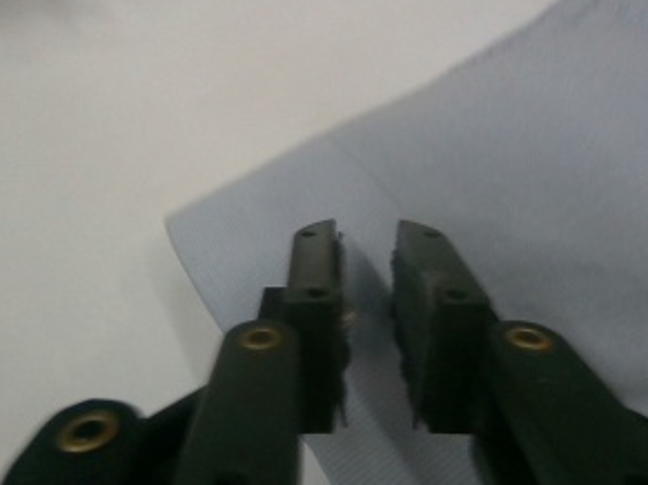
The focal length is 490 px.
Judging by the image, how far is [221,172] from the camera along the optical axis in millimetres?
194

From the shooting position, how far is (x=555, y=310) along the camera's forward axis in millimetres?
139

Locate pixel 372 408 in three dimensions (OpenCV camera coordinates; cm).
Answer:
(1.2, 3.9, 11.5)

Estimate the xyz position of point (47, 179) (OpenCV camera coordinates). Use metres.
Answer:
(-0.116, -0.027, 0.200)

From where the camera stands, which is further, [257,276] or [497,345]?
[257,276]

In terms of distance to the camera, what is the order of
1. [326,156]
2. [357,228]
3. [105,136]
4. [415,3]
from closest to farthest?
[357,228], [326,156], [105,136], [415,3]

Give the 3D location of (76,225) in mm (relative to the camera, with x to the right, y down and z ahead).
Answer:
(-96, -7, 186)

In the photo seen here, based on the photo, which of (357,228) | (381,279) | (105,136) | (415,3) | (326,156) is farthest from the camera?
(415,3)

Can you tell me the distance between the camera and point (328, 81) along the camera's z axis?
216mm

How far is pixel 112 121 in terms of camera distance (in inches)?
8.46

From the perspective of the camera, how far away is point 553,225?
0.529ft

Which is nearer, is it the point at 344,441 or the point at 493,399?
the point at 493,399

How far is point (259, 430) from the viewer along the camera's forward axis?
0.054m

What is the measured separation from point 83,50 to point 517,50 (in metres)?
0.212

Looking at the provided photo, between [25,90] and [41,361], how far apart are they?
0.476 feet

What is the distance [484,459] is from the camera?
2.77 inches

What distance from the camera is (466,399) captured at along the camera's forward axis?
7.9 centimetres

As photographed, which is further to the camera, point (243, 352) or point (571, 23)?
point (571, 23)

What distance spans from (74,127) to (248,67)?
3.27 inches

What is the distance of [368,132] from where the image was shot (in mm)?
195

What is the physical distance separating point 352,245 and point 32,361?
11.3 centimetres

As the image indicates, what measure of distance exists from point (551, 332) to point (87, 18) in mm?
281

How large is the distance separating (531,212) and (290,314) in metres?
0.116
